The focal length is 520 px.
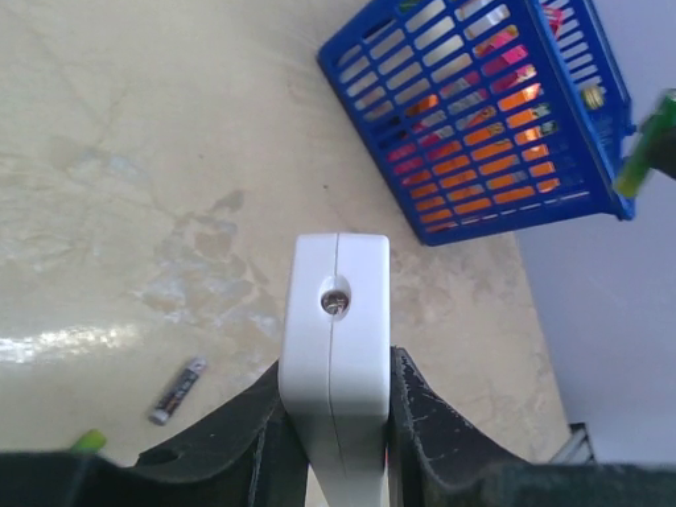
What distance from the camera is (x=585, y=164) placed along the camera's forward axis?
0.410 m

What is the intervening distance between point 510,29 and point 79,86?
32.0cm

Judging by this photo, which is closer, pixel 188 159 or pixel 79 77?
pixel 79 77

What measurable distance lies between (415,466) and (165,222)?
28.6cm

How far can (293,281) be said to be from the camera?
0.098 metres

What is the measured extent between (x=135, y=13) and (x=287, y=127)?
136mm

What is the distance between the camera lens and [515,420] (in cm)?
60.3

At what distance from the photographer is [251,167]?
39.6 centimetres

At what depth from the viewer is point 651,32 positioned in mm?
694

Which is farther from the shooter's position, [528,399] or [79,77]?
[528,399]

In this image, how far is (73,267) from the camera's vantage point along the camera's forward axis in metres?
0.276

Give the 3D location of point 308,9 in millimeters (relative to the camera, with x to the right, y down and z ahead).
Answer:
(-29, -242, 521)

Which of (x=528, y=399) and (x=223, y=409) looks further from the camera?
(x=528, y=399)

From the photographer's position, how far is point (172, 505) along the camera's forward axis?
0.045 meters

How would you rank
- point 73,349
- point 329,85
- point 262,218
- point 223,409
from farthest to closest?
point 329,85
point 262,218
point 73,349
point 223,409

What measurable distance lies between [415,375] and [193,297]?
0.235 meters

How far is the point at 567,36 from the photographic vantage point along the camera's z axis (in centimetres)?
69.2

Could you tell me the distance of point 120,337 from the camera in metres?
0.283

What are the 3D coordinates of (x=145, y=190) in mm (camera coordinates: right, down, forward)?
(-116, -38, 322)

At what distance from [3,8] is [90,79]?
0.050m

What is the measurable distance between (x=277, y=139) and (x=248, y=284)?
5.29 inches

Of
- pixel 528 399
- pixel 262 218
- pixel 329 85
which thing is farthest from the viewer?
pixel 528 399

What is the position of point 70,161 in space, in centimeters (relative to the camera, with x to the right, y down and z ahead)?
(-14.5, -5.0, 29.3)
